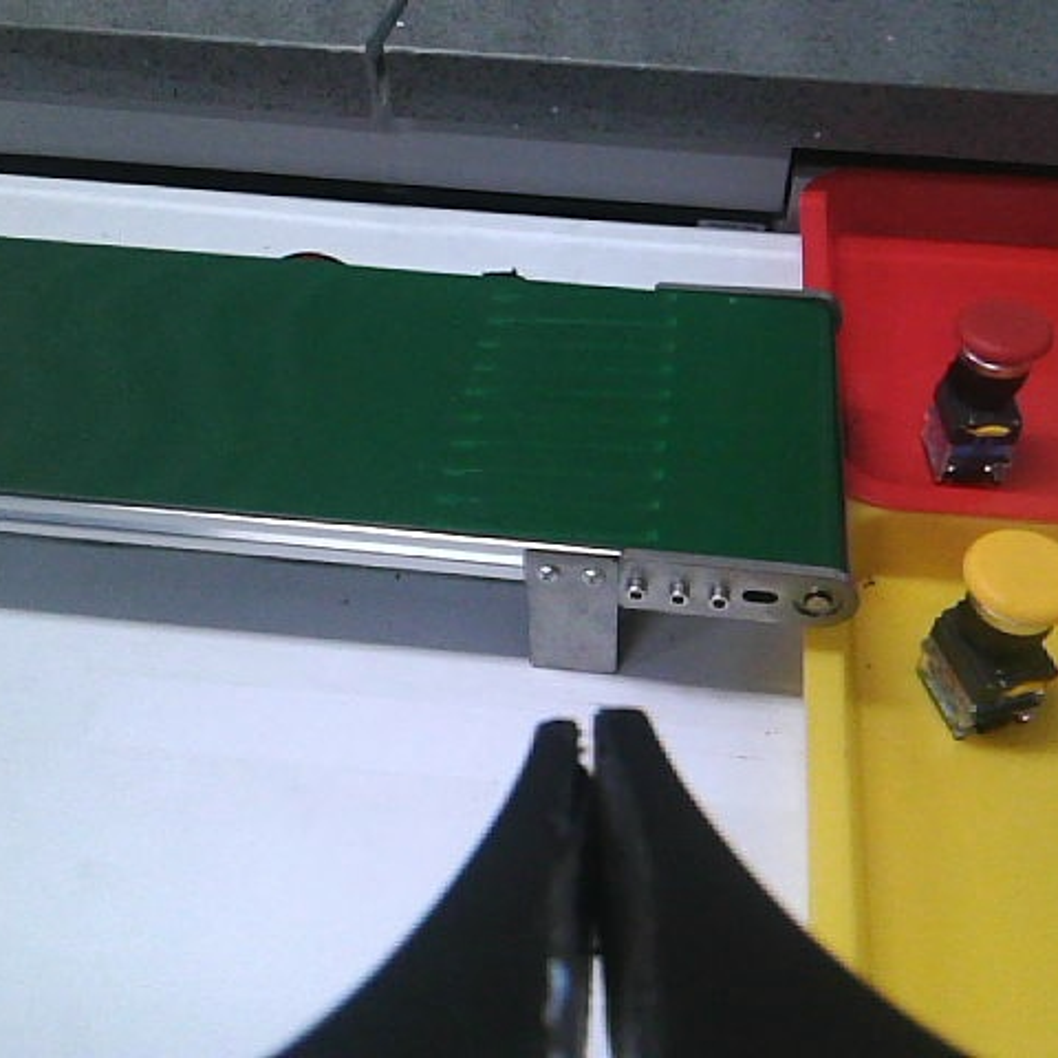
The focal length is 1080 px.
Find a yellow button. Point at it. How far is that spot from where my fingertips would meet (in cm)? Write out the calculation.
Where the fingertips would meet: at (609, 801), depth ≈ 11.7 cm
Yellow button: at (1021, 574), depth ≈ 35.0 cm
Ahead = object depth − fingertip depth = 35.0 − 11.7 = 23.3 cm
Right of the fingertips ≈ 13.8 cm
Down from the fingertips ≈ -0.9 cm
Straight-line distance = √(ahead² + right² + down²) = √(23.3² + 13.8² + (-0.9)²) = 27.1 cm
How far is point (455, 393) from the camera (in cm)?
42.2
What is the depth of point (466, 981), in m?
0.068
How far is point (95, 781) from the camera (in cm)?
38.7
